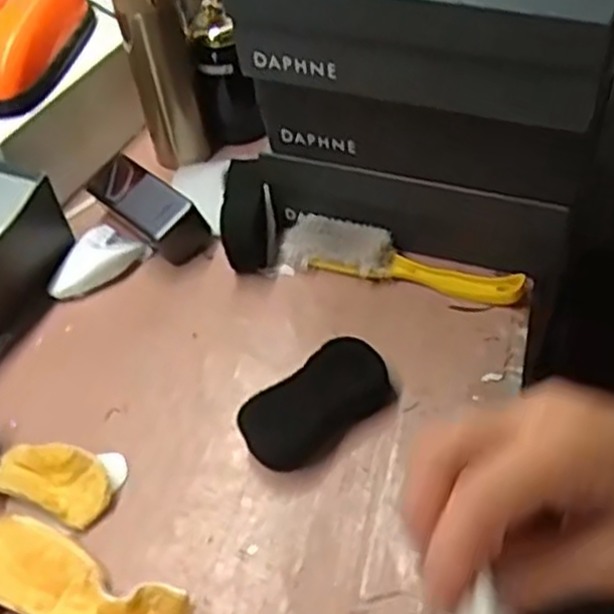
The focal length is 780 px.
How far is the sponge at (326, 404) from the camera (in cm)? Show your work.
Edge pixels: (250, 452), (381, 356)
Real size ~ 13.2 cm
Size in the image = sqrt((381 - 250)**2 + (452 - 356)**2) = 162 px
Depth = focal length * real size / size in the image = 780 * 13.2 / 162 = 63.6 cm
